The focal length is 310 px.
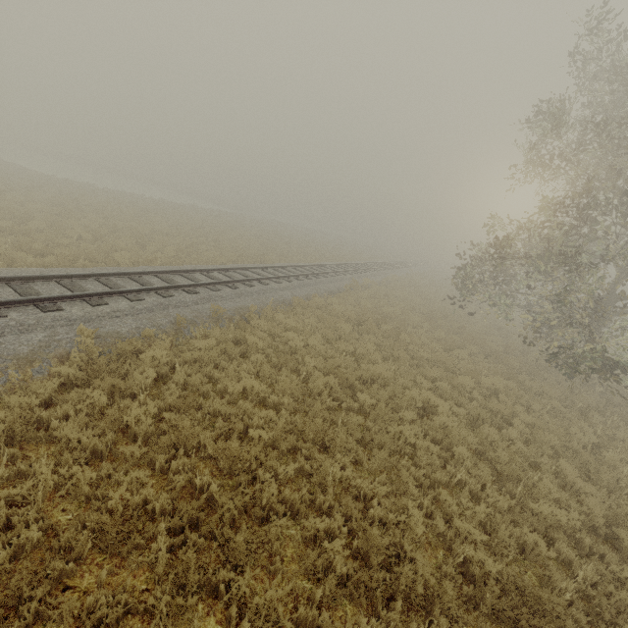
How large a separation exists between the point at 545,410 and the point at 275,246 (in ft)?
73.4

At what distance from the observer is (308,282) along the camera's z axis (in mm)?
18266

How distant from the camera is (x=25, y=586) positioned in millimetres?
3365

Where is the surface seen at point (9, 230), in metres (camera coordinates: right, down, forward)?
(-13.17, -3.63, 13.57)

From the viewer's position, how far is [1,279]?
8258 millimetres

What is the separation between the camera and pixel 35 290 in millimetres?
8383

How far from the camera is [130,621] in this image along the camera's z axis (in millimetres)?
3531

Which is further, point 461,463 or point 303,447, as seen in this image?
point 461,463

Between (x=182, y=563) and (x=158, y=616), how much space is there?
522 mm

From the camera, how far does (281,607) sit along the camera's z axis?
11.8 feet

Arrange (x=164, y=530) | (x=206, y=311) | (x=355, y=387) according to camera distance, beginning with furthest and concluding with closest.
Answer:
1. (x=206, y=311)
2. (x=355, y=387)
3. (x=164, y=530)

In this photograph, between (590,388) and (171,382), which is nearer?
(171,382)

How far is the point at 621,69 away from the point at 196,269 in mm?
18245

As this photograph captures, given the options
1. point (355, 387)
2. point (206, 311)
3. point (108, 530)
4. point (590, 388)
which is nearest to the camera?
point (108, 530)

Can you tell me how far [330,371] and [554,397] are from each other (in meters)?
10.1

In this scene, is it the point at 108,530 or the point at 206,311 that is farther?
the point at 206,311

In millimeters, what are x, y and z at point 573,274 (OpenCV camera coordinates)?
(9402, -1440, 11375)

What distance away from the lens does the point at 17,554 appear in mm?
3750

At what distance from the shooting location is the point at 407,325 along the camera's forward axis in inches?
682

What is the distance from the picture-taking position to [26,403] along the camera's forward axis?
5.53 metres

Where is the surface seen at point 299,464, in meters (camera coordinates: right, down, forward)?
(-0.27, 2.87, 5.97)

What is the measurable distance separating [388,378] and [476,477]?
359 cm
